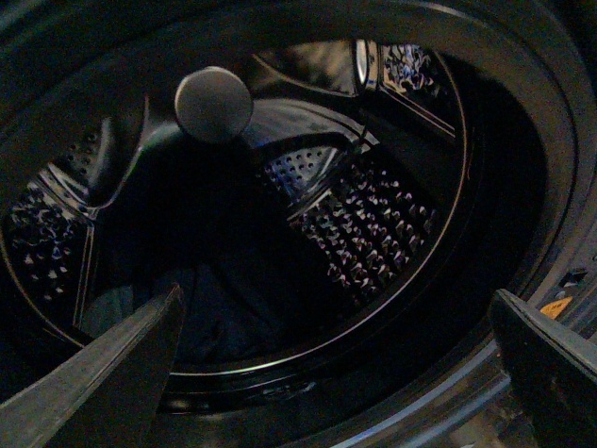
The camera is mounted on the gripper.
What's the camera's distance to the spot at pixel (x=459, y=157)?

roughly 32.2 cm

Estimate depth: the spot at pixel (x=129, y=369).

roughly 7.3 cm

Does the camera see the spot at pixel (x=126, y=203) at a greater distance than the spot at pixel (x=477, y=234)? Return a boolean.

true

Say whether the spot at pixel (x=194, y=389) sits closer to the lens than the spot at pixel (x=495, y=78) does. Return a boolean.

false

